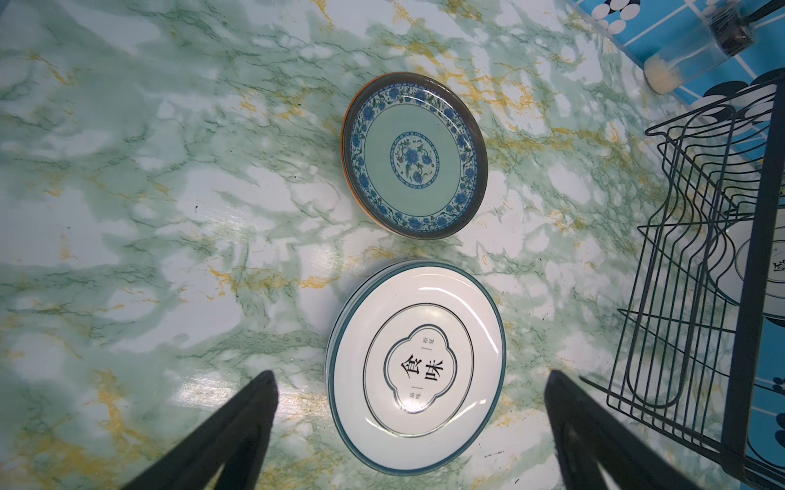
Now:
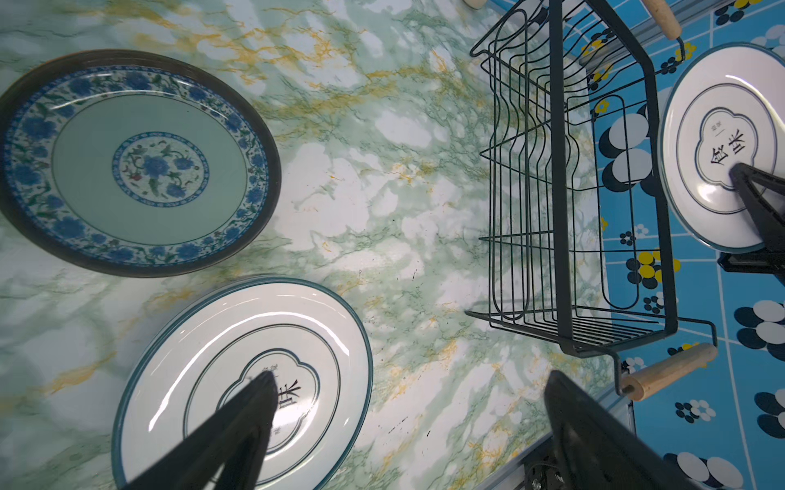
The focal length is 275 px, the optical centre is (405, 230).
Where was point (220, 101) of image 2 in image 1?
[460, 123]
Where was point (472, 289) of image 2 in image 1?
[592, 358]
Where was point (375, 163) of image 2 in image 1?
[538, 204]
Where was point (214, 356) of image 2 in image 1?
[394, 310]
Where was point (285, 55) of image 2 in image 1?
[499, 99]
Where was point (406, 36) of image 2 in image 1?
[591, 104]
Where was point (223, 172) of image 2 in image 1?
[446, 174]
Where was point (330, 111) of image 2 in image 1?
[517, 150]
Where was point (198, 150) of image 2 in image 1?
[437, 153]
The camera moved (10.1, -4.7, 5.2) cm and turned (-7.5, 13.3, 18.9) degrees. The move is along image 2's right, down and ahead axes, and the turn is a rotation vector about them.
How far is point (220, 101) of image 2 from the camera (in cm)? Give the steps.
In image 1: (460, 123)
Lens distortion: small, but non-square pixels can throw off triangulation
Depth ≈ 22.5 cm
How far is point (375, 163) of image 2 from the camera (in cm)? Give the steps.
In image 1: (538, 204)
Lens distortion: small
Corrected for the turn = (538, 204) rotated by (7.5, -13.3, -18.9) degrees = (449, 141)
Shift in x = 449 - 375 = 74 px
Pixels from centre = 449 - 405 = 44 px
Depth = (focal length × move right - pixels from centre × move ahead) / shift = (275 × 10.1 - 44 × 5.2) / 74 = (2777.5 - 228.8) / 74 = 2548.7 / 74 = 34.4 cm
